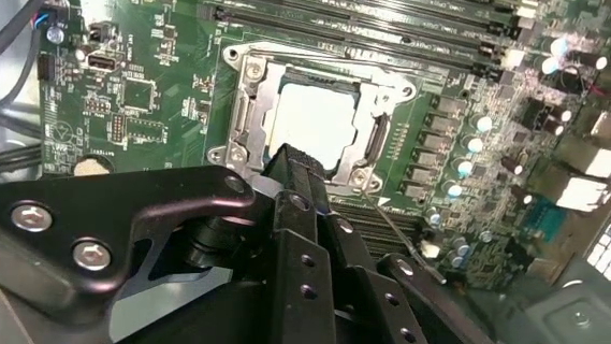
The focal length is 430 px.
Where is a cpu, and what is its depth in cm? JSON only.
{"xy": [320, 120], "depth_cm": 22.7}
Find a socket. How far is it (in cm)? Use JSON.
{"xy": [247, 101], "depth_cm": 22.4}
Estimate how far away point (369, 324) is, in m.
0.09
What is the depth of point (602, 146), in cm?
22.0
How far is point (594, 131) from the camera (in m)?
0.23
